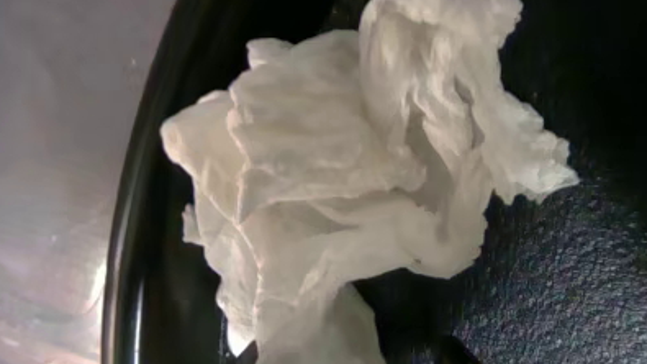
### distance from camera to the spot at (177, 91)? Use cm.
About 8.7 centimeters

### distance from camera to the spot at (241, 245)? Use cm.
About 8.1 centimeters

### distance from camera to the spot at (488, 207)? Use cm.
About 9.5 centimeters

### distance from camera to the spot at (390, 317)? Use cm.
About 10.2 centimeters

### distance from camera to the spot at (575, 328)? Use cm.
About 9.4 centimeters

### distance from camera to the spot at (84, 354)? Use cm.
About 14.3 centimeters

